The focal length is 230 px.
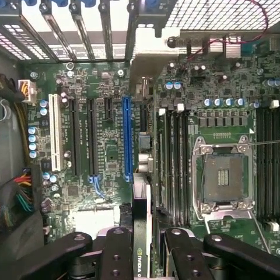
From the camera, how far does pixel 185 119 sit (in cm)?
27.4

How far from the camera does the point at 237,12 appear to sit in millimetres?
206

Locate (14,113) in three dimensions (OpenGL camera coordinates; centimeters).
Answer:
(-13.6, 2.9, -24.4)

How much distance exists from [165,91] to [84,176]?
0.14m

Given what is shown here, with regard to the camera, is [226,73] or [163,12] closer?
[163,12]

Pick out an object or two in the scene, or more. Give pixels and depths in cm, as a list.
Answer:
- gpu (141, 204): 13.4 cm

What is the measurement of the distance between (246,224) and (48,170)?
0.25m

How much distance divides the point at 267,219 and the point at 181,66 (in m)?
0.21

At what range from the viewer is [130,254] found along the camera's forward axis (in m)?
0.09

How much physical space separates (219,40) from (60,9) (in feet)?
0.56

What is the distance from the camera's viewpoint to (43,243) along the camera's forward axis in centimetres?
24.6

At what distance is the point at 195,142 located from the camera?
28.1cm

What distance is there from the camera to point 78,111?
10.48 inches

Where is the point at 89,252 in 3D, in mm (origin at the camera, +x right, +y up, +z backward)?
(-21, -47, -93)

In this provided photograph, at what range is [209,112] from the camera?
281mm

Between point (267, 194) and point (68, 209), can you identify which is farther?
point (267, 194)

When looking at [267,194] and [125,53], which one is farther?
[267,194]

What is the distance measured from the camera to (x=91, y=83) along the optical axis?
0.880 ft
